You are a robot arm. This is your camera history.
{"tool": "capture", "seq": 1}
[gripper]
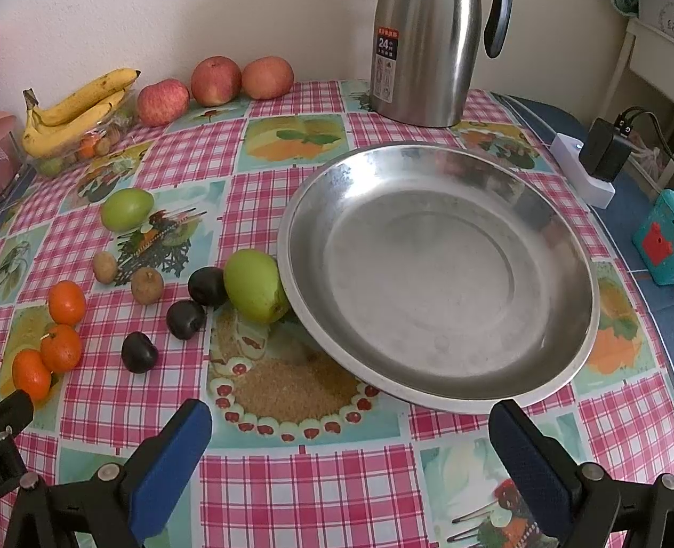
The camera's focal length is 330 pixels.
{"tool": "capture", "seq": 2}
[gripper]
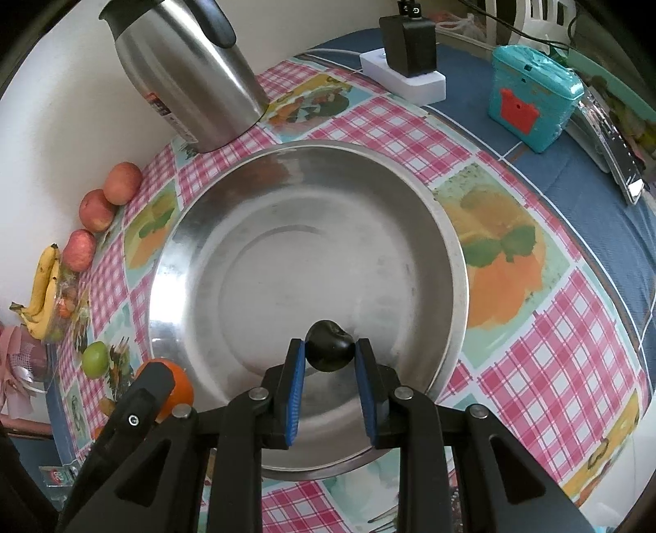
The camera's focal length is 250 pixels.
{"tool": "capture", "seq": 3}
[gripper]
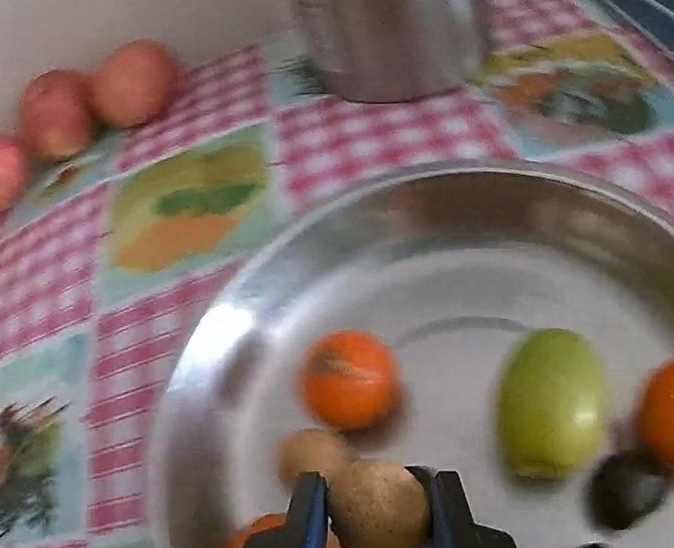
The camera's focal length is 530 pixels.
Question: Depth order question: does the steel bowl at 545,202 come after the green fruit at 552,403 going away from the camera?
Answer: yes

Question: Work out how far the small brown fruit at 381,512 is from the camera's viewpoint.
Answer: 0.105 m

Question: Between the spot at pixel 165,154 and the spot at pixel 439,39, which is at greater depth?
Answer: the spot at pixel 165,154

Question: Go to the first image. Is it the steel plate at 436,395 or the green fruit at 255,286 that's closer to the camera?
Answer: the steel plate

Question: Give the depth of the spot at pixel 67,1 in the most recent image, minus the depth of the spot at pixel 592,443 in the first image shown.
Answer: 0.212 m

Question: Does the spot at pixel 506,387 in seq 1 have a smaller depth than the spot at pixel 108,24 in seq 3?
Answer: yes

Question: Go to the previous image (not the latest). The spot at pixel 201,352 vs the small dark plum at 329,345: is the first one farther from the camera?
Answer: yes

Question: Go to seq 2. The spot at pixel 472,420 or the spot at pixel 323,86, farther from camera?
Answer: the spot at pixel 323,86

